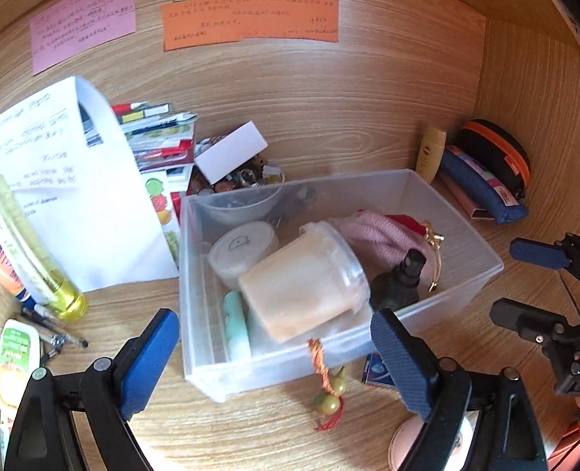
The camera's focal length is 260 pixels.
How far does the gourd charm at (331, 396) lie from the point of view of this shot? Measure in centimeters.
15.2 centimeters

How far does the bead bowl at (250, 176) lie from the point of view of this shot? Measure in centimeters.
27.2 centimeters

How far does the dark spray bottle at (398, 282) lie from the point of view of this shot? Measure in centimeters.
15.5 centimeters

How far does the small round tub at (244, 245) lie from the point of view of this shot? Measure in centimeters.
21.7 centimeters

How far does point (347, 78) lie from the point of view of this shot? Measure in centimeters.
29.2 centimeters

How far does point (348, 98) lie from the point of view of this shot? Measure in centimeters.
31.4 centimeters

